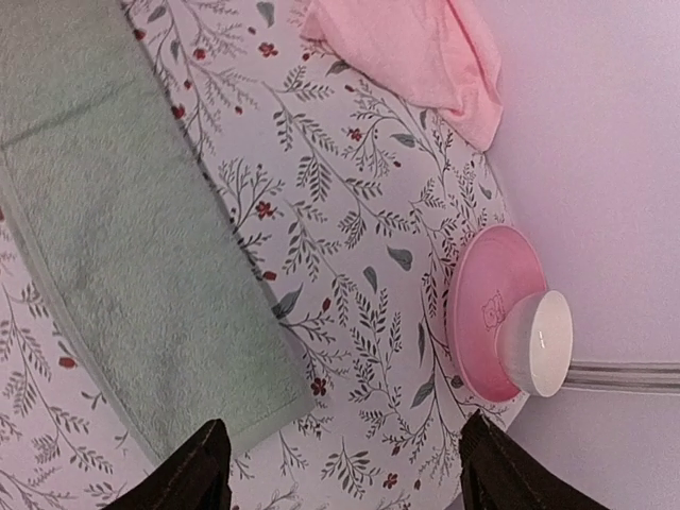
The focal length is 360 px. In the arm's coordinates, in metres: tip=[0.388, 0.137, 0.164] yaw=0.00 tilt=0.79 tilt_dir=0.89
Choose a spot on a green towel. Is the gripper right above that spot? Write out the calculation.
Green towel: at (125, 241)
Spot straight below the gripper: (219, 363)
Offset right in the image: about -0.063 m
Offset up in the image: about 0.077 m
Image right, in the arm's axes = (cos(yaw), sin(yaw)) = (cos(0.00), sin(0.00)) = (1.000, 0.000)
Image up, in the arm's axes = (-sin(yaw), cos(yaw)) = (0.000, 1.000)
Move = offset right * image right + offset up * image up = -0.063 * (1.000, 0.000) + 0.077 * (0.000, 1.000) = (-0.063, 0.077) m
Target = tip + move = (0.388, 0.137) + (-0.063, 0.077) = (0.325, 0.214) m
Distance to move = sqrt((-0.063)^2 + 0.077^2) = 0.099 m
Lined up (within 0.02 m)? 0.099 >= 0.02, so no
